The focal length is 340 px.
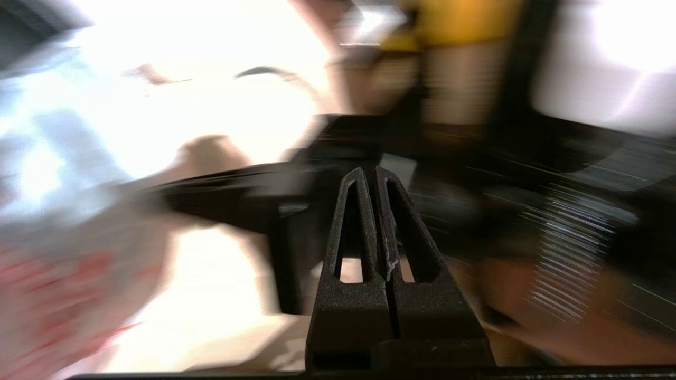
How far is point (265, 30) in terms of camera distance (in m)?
0.573

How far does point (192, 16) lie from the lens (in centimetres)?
42.1

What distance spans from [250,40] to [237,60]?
0.042 m

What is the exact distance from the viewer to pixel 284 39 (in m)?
0.601

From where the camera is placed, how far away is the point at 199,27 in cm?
43.9

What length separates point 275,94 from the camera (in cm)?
59.9

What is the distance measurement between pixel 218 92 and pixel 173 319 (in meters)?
0.355

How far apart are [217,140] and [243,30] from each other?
0.593 feet

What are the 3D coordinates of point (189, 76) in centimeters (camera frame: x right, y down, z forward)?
(-21.2, -16.9, 49.3)

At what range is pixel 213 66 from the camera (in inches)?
19.97

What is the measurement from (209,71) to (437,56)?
35.9 cm

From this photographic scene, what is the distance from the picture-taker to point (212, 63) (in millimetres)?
500

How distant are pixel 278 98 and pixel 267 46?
0.086 m

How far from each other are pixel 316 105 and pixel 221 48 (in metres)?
0.205

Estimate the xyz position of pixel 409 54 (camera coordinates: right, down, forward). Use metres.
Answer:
(0.125, -0.244, 0.599)

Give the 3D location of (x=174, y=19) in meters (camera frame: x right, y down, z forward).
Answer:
(-0.192, -0.206, 0.405)

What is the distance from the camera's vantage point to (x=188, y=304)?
53.7 centimetres

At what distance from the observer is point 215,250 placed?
1.699 feet
